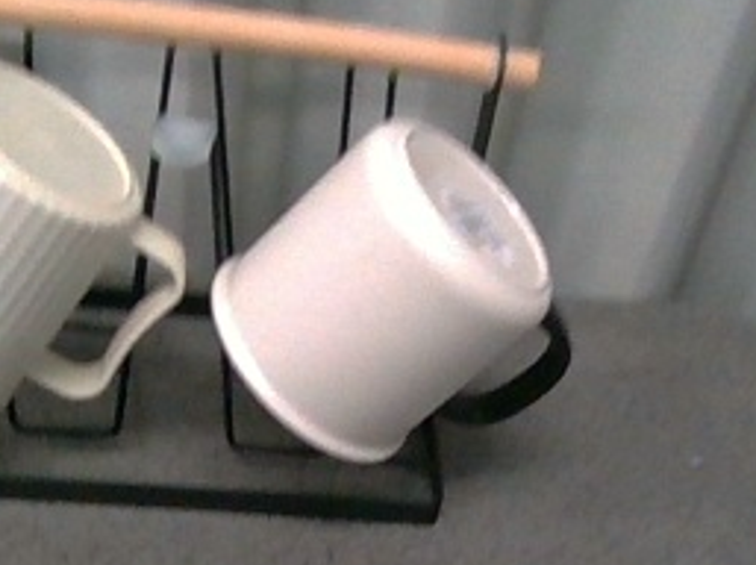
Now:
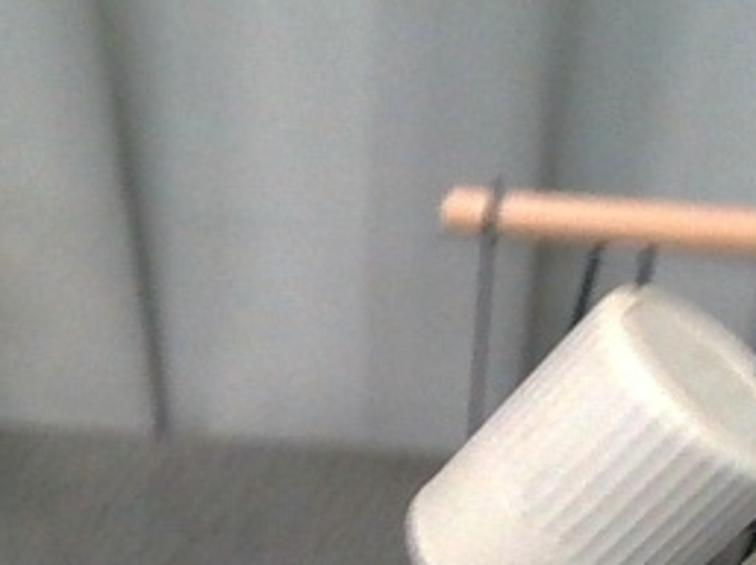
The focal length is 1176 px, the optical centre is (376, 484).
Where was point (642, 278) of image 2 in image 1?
[27, 60]
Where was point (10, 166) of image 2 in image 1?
out of view
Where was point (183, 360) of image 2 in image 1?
out of view
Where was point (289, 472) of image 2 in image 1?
out of view
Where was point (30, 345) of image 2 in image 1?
out of view
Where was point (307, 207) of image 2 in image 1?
out of view
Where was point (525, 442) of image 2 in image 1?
out of view
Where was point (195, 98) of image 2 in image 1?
out of view
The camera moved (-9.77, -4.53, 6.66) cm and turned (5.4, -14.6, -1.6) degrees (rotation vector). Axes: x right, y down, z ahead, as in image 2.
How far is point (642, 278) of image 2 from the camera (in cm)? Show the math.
In image 1: (27, 60)
Lens distortion: small
Corrected for the turn = (27, 60) rotated by (-5.4, 14.6, 1.6) degrees = (351, 191)
Disparity in x = 351 - 642 = -291 px
Pixels from centre = 351 - 376 = -25 px
Depth = (focal length · move right - pixels from centre · move ahead) / disparity = (1176 · (-9.77) - (-25) · 6.66) / (-291) = (-11489.52 - (-166.5)) / (-291) = -11323.02 / (-291) = 38.9 cm
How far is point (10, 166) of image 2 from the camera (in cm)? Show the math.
In image 1: out of view, so can't triangulate
Depth ≈ 46.5 cm
